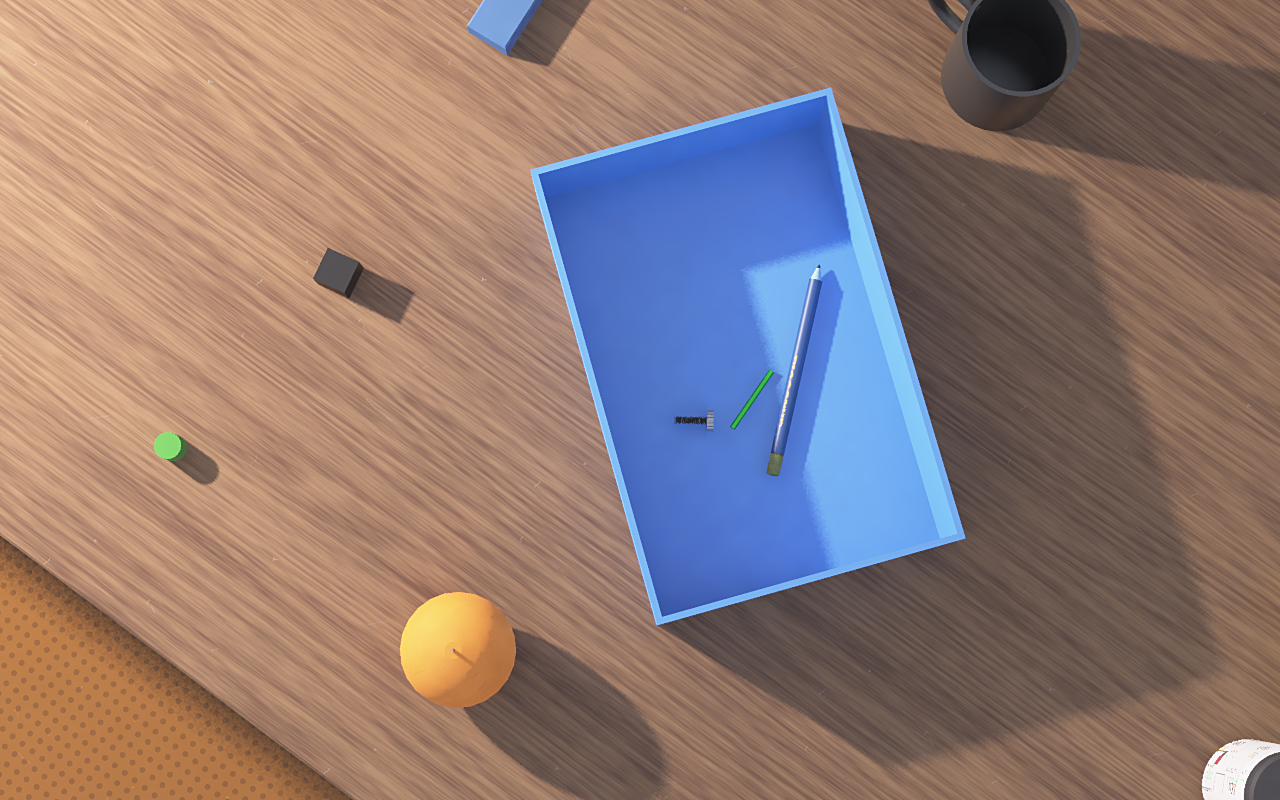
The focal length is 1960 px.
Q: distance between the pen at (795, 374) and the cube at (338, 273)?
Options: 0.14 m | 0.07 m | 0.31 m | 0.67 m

0.31 m

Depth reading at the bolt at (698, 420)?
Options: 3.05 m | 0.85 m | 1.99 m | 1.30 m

1.30 m

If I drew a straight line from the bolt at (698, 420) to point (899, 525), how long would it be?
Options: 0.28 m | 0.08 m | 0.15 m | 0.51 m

0.15 m

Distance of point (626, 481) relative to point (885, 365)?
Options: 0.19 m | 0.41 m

0.19 m

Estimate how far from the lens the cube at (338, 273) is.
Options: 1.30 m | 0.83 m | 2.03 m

1.30 m

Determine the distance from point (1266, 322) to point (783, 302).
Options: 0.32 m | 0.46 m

0.32 m

